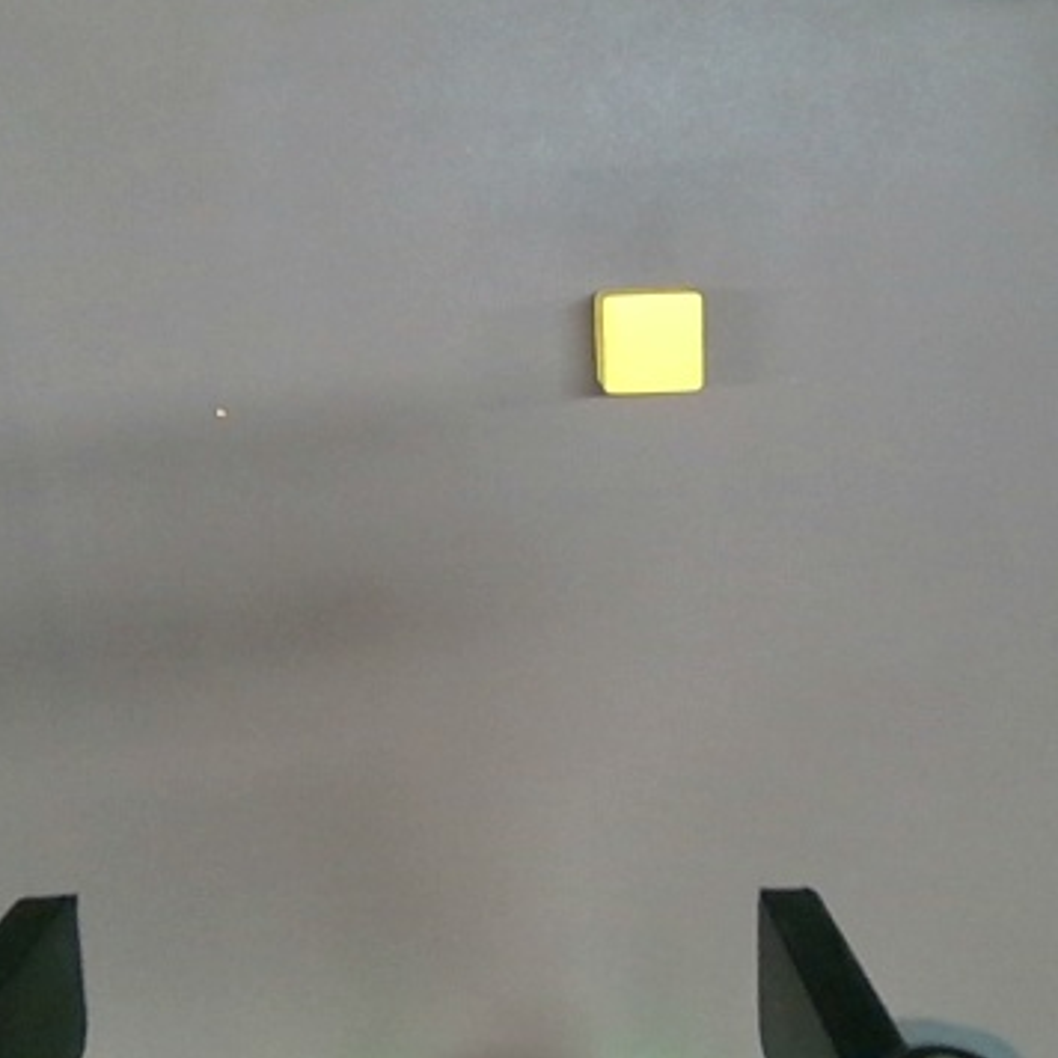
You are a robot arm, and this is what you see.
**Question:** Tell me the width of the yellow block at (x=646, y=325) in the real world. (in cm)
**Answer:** 5.3 cm

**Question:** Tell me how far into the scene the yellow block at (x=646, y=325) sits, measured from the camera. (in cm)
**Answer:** 57.4 cm

